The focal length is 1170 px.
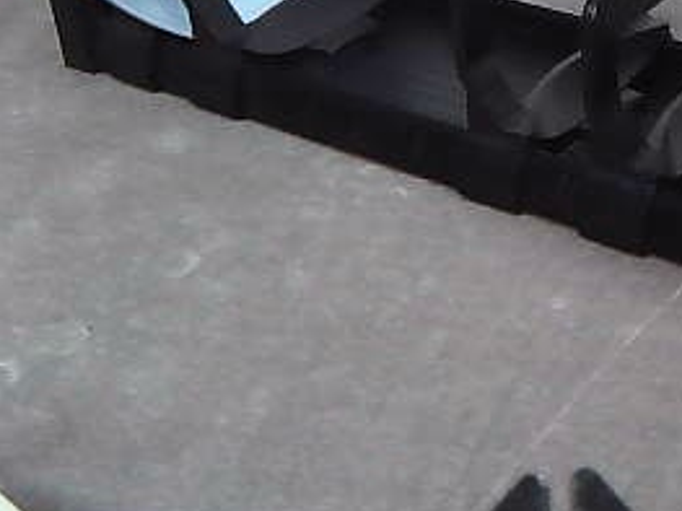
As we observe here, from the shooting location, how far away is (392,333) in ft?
1.10

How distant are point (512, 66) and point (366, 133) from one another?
0.08 metres

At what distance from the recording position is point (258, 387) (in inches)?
12.73

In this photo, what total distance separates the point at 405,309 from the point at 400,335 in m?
0.01

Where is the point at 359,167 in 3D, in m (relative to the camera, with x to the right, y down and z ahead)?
(0.006, -0.031, 0.415)

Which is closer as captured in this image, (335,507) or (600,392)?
(335,507)

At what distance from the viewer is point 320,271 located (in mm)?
366

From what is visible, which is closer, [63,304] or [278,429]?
[278,429]

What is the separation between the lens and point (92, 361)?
340 millimetres

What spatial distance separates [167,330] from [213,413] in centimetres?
4.0

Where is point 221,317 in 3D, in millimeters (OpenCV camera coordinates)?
(-34, 18, 350)

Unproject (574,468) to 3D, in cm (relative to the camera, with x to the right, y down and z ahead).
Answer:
(5.7, 5.3, 28.6)

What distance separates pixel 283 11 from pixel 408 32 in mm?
54

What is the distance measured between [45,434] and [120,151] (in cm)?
14.5

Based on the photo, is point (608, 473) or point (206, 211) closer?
point (608, 473)

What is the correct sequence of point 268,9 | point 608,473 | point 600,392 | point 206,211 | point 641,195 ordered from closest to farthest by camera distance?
point 608,473 → point 600,392 → point 641,195 → point 206,211 → point 268,9

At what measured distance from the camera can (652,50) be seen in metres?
0.42

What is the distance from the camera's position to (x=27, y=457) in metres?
0.31

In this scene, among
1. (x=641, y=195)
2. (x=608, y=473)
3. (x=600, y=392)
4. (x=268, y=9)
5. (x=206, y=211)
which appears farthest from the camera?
(x=268, y=9)

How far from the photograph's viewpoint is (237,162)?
425mm

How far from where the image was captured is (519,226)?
0.38 meters

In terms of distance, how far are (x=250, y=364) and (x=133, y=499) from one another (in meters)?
0.05

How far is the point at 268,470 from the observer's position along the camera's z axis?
0.30 meters
